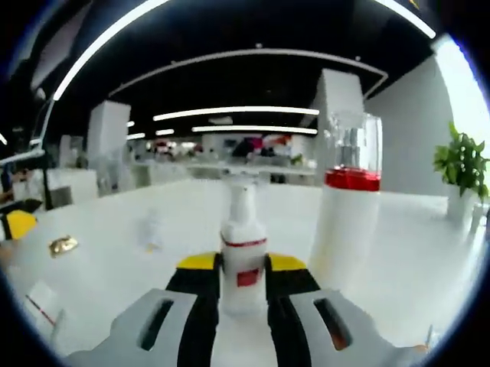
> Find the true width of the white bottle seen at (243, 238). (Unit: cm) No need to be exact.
3
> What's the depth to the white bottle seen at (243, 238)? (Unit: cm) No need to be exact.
10
